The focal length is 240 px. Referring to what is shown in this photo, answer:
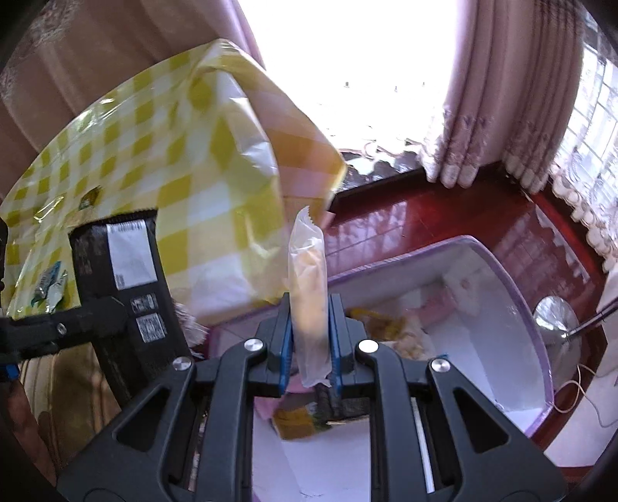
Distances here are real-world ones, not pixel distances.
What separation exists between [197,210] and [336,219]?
847 millimetres

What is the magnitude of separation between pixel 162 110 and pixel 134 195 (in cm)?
25.3

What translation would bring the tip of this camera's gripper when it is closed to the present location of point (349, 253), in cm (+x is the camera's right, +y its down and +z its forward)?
(15.2, 0.8, 82.9)

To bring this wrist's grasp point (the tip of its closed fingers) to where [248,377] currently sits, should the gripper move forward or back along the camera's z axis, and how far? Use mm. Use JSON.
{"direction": "back", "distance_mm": 63}

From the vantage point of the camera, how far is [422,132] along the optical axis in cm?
93.1

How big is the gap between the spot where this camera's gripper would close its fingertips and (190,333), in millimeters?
126

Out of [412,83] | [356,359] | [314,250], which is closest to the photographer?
[356,359]

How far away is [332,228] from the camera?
1040 mm

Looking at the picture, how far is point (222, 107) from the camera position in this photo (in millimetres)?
242

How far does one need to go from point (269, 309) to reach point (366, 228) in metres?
0.868

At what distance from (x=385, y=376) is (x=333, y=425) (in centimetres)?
24.5

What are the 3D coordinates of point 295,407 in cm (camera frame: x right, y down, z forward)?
(-1.9, 19.5, 23.2)

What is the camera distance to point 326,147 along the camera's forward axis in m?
0.391

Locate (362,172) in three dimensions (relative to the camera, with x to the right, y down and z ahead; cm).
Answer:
(23.9, -32.6, 106.2)

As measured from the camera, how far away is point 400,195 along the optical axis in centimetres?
110.5

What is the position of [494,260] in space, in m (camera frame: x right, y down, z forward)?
(0.204, 0.020, 0.208)

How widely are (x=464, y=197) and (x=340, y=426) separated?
4.046ft

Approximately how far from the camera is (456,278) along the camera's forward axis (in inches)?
11.05

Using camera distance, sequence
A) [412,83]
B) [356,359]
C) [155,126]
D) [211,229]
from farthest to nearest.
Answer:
[412,83], [155,126], [211,229], [356,359]

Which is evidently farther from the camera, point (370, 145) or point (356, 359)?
point (370, 145)

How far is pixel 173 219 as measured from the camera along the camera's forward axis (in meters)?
0.263

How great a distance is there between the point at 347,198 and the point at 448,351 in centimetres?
91.3

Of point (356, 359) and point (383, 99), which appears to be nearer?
point (356, 359)

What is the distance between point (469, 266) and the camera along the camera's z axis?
25.0 cm

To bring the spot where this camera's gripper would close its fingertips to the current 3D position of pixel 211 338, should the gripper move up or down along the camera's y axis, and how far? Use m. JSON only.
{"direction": "down", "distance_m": 0.052}

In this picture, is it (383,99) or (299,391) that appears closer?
(299,391)

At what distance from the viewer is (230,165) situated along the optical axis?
25.7 cm
